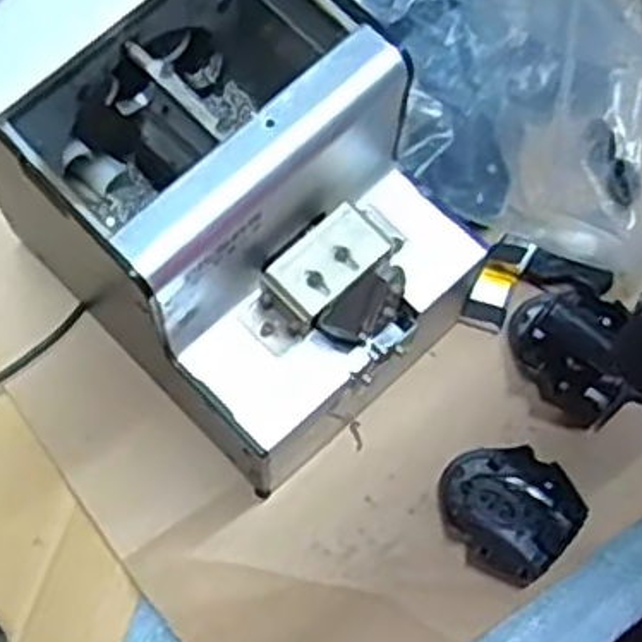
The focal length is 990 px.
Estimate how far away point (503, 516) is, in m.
0.428
